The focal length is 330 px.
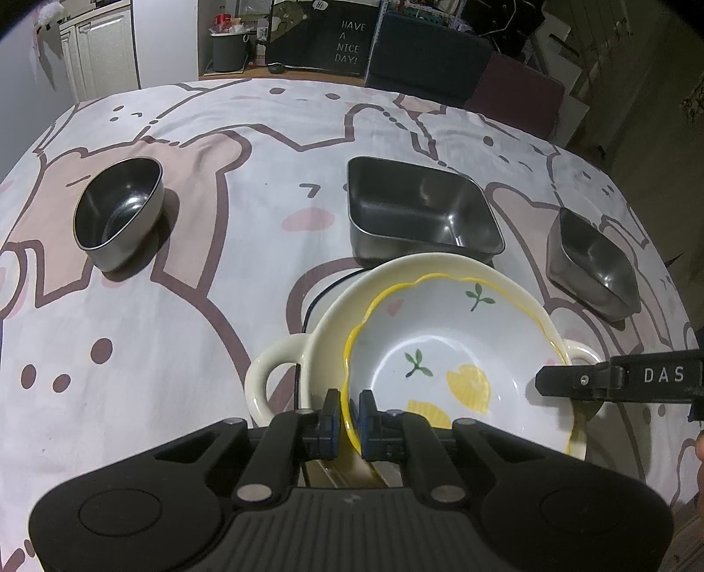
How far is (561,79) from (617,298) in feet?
7.395

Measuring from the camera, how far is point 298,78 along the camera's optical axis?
1.577 metres

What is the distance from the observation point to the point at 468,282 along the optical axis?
205mm

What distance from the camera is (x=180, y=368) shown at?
20.6 centimetres

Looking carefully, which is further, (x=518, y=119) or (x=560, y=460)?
(x=518, y=119)

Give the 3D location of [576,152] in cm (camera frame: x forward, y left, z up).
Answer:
(204.0, -192.5, 143.8)

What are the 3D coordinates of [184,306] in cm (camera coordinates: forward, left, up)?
(22.9, 12.7, 1.1)

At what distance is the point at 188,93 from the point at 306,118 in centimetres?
23.2

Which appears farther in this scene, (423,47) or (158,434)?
(423,47)

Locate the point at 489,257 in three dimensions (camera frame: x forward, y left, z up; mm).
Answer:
(259, -118, 54)

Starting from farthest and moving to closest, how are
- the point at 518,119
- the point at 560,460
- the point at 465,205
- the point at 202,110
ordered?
the point at 518,119
the point at 202,110
the point at 465,205
the point at 560,460

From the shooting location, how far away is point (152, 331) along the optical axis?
0.215m

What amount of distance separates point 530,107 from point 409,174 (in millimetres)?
2021

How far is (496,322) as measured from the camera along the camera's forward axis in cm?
20.7

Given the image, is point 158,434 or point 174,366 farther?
point 174,366

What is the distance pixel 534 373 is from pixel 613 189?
682mm

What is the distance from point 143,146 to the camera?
1.032 feet

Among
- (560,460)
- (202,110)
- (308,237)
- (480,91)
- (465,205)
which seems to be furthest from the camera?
(480,91)

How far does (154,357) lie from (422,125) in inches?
18.57

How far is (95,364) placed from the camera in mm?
192

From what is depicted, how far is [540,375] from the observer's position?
6.97 inches

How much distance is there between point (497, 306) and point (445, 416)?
0.264 feet

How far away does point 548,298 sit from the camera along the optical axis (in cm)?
30.6
